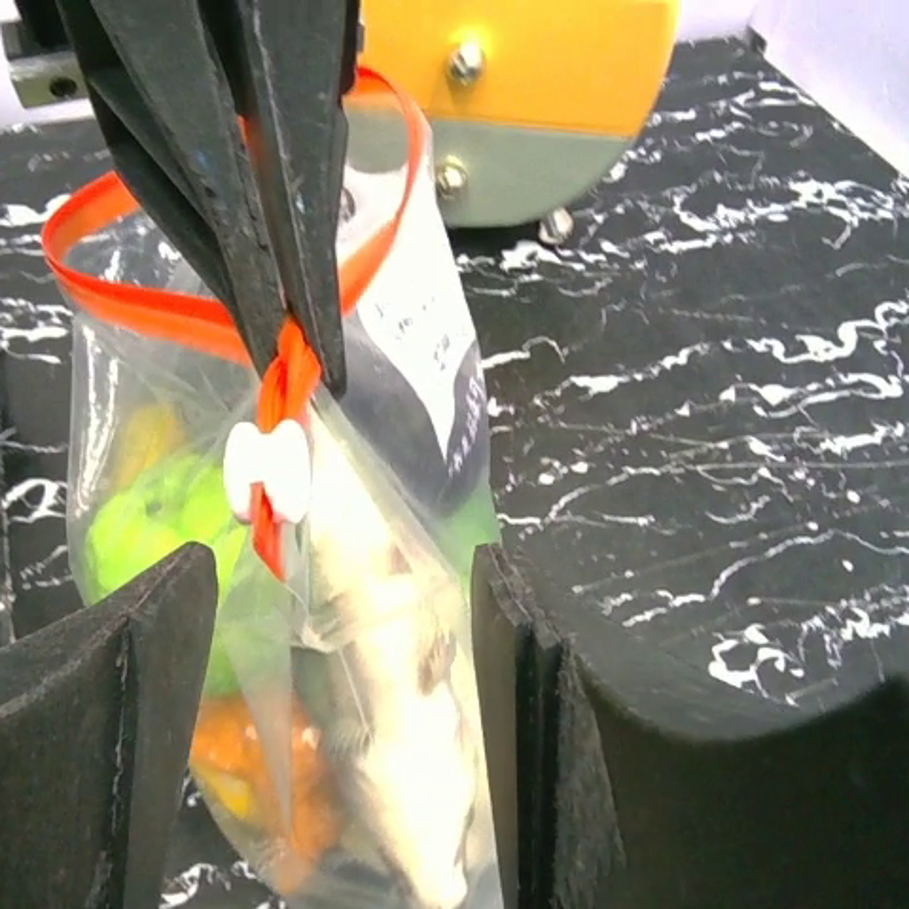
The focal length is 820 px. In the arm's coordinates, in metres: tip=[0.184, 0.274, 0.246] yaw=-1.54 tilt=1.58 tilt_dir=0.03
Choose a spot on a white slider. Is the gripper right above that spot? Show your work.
White slider: at (266, 455)
Going straight down, the gripper lands at: (334, 880)
Gap right in the image ≈ -0.012 m
Gap up in the image ≈ -0.002 m
Image right, in the arm's axes = (cos(yaw), sin(yaw)) = (cos(-1.54), sin(-1.54)) = (0.031, -1.000)
Image up, in the arm's axes = (-sin(yaw), cos(yaw)) = (1.000, 0.031)
Move = gap right × image right + gap up × image up = -0.012 × (0.031, -1.000) + (-0.002) × (1.000, 0.031) = (-0.002, 0.012) m
Goal = tip + move = (0.184, 0.274) + (-0.002, 0.012) = (0.182, 0.286) m
Length of the move = √((-0.002)² + 0.012²) = 0.012 m
Lined up (within 0.02 m)? 0.012 < 0.02, so yes
